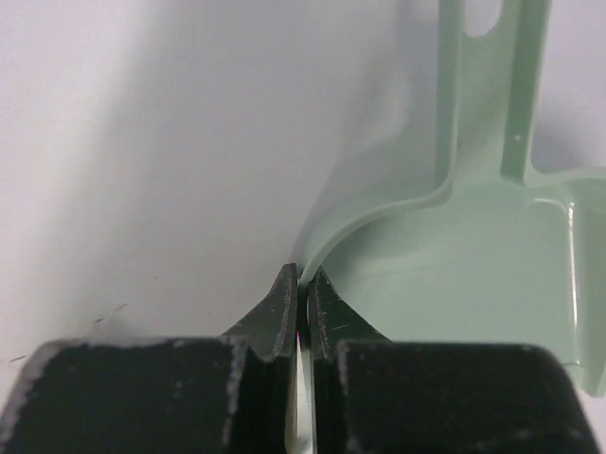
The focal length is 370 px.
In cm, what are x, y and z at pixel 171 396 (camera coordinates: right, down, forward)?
(-1.1, 1.5, 3.2)

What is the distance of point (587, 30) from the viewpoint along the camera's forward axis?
0.144 m

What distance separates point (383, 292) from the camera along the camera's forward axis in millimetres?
159

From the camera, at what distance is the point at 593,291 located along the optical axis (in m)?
0.168

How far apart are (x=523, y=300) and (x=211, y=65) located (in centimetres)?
16.8

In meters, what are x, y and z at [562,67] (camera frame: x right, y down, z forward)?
(0.105, -0.063, 0.146)

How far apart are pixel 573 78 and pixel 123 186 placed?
0.182 m

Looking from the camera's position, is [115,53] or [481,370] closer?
[481,370]

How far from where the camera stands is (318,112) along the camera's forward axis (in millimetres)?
136

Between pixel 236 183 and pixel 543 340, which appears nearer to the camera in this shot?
pixel 236 183

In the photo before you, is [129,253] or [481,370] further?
[129,253]

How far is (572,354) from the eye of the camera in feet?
0.596

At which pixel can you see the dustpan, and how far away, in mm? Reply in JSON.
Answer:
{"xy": [474, 246], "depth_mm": 159}

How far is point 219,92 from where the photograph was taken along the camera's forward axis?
0.129 meters

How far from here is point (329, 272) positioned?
15.1cm

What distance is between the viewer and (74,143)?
12.6 cm

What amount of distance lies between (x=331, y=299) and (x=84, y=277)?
0.097 m

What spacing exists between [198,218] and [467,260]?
0.377ft
